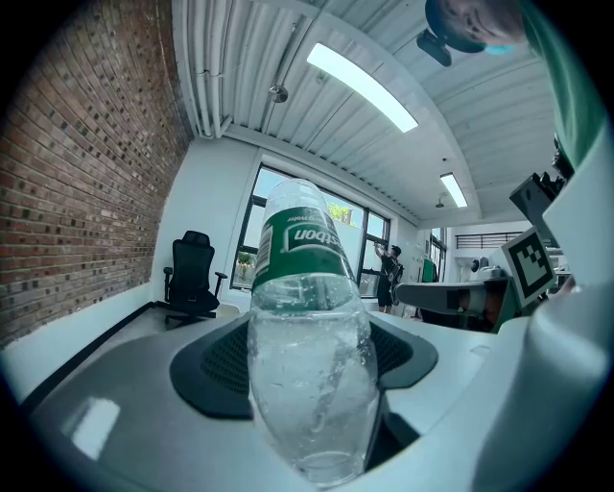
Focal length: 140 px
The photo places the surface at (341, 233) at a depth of 9.9 ft.
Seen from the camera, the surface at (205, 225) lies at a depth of 5.6 ft.
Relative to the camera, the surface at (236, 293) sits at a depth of 6.3 ft.
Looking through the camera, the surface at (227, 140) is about 6.0 ft away.
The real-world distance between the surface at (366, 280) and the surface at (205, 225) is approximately 11.4 ft.
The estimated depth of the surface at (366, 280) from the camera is 11.0 ft.
